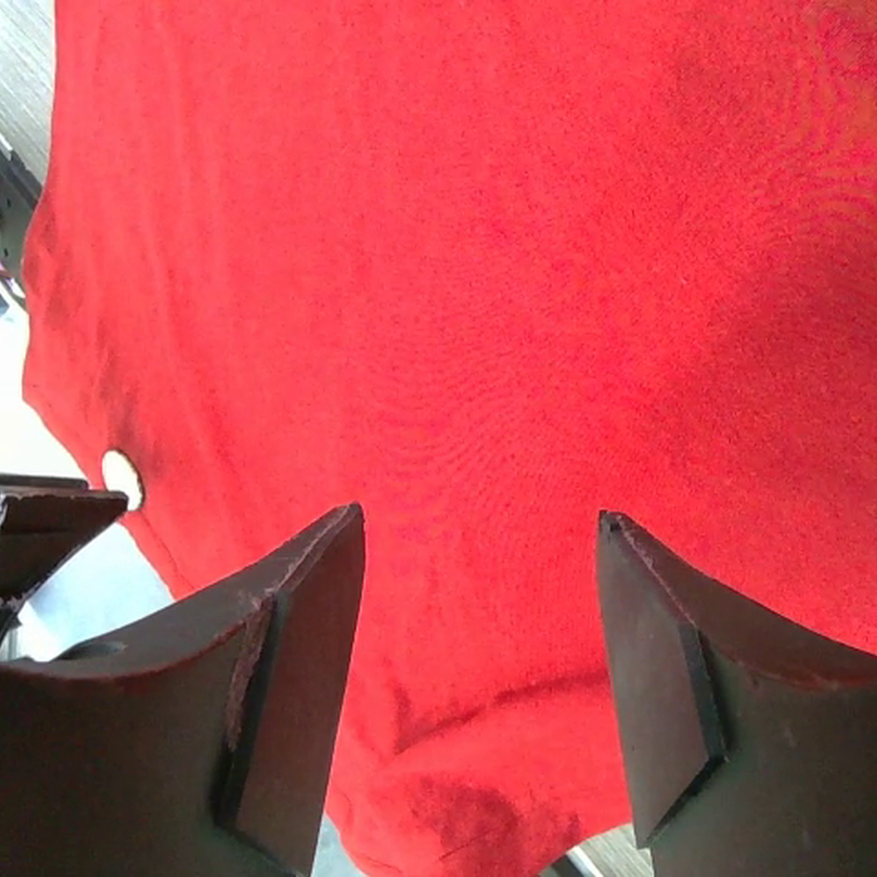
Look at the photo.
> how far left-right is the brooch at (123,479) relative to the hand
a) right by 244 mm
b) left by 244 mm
b)
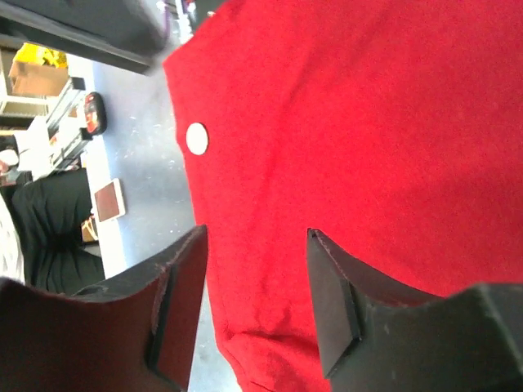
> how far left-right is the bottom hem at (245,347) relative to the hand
left by 18 mm
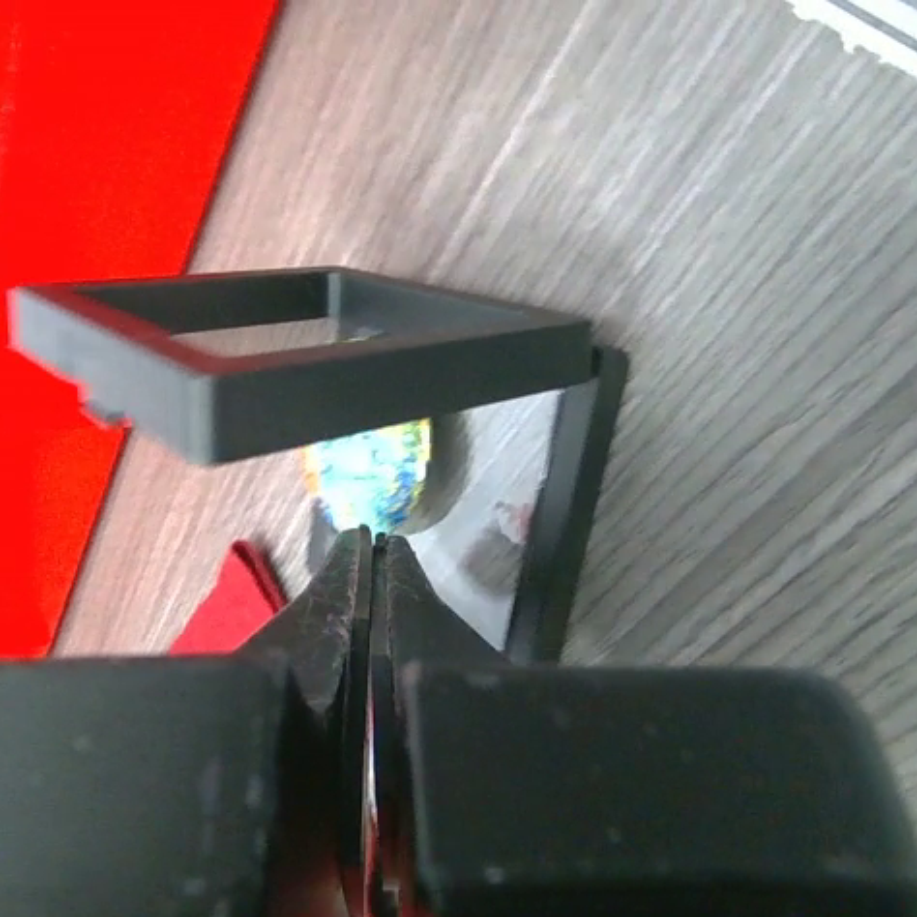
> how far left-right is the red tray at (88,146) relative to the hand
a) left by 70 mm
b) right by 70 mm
a)
